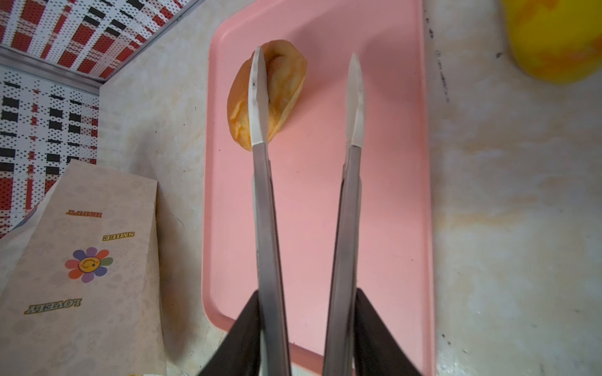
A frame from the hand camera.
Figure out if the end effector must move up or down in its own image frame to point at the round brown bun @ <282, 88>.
up

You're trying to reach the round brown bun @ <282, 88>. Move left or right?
left

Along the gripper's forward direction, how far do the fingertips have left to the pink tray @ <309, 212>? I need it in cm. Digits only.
12.0

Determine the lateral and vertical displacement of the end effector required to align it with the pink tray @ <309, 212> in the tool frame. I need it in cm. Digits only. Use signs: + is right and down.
[0.7, 3.4]

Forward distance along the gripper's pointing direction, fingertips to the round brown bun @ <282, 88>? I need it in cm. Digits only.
12.8

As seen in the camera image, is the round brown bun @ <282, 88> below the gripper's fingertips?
no

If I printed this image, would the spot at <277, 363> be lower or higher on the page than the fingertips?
lower

